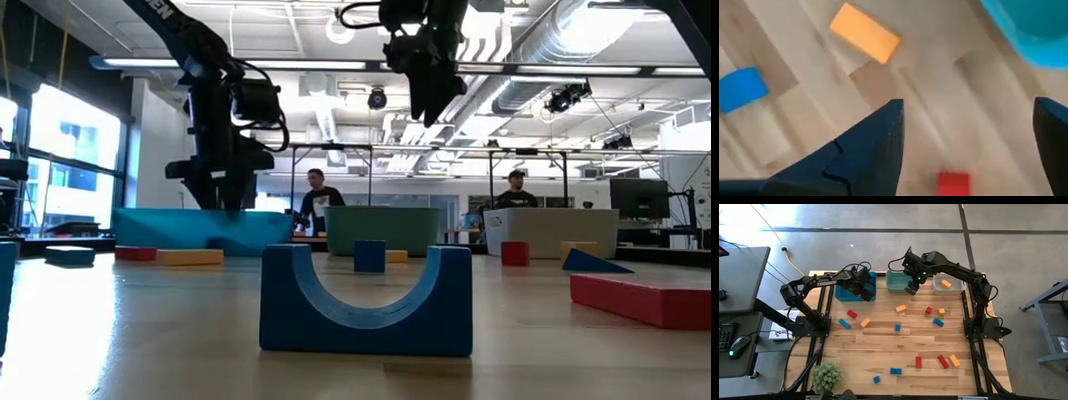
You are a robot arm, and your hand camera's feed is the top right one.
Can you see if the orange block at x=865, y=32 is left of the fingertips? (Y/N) Y.
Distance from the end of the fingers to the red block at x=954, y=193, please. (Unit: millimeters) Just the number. 220
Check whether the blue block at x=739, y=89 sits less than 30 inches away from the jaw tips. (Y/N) Y.
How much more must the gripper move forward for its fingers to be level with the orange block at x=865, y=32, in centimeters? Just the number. 19.3
